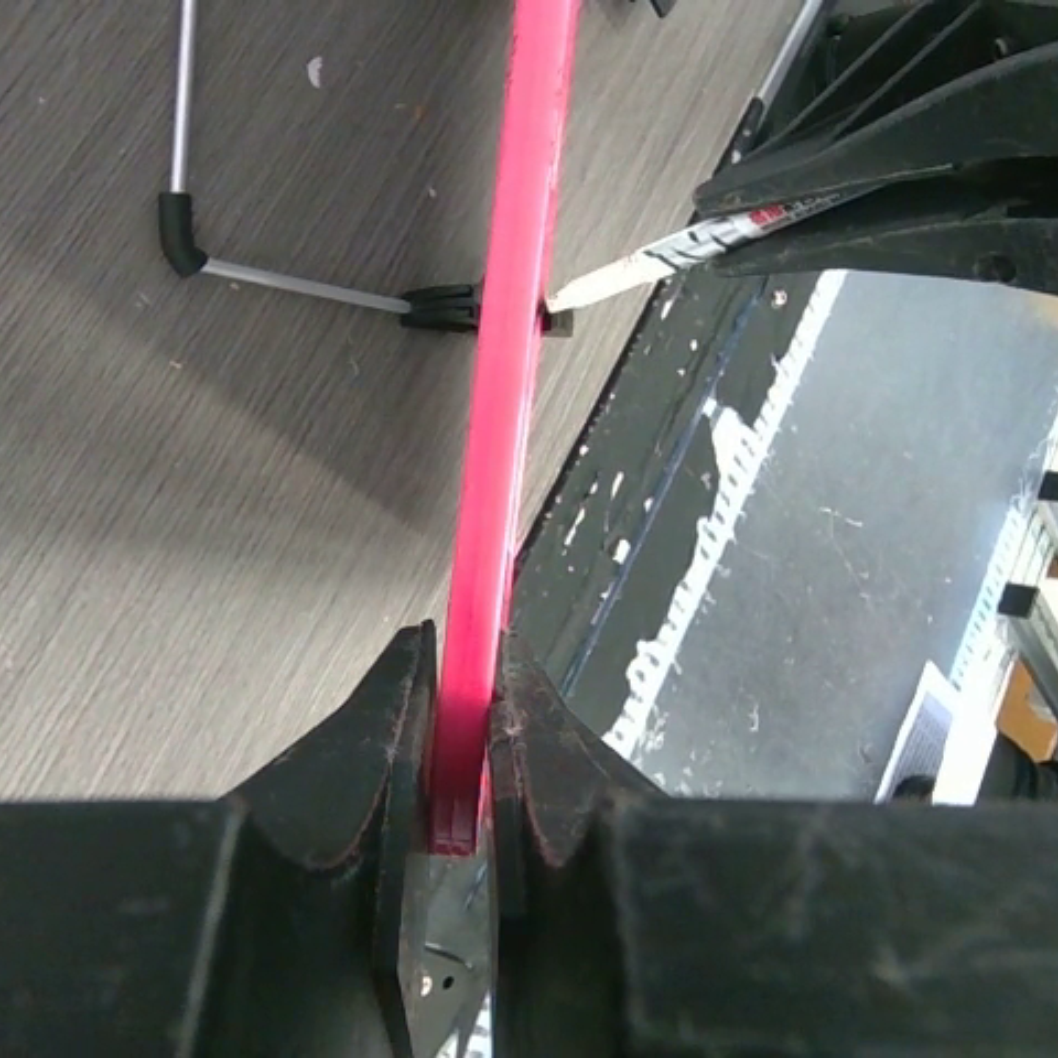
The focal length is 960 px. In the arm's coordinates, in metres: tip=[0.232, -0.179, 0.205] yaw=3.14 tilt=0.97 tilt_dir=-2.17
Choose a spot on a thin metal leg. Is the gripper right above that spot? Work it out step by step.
Thin metal leg: at (285, 281)
Going straight down, the gripper lands at: (69, 536)
Gap right in the picture: about 0.075 m
Gap up in the picture: about 0.084 m
Picture right, in the arm's axes = (cos(yaw), sin(yaw)) = (cos(3.14), sin(3.14)) = (-1.000, 0.002)
Picture up, in the arm's axes = (-sin(yaw), cos(yaw)) = (-0.002, -1.000)
Move = gap right * picture right + gap up * picture up = 0.075 * (-1.000, 0.002) + 0.084 * (-0.002, -1.000) = (-0.075, -0.084) m
Target = tip + move = (0.232, -0.179) + (-0.075, -0.084) = (0.157, -0.263) m
Length of the move = sqrt((-0.075)^2 + (-0.084)^2) = 0.113 m
Lined up (within 0.02 m)? 0.113 >= 0.02, so no
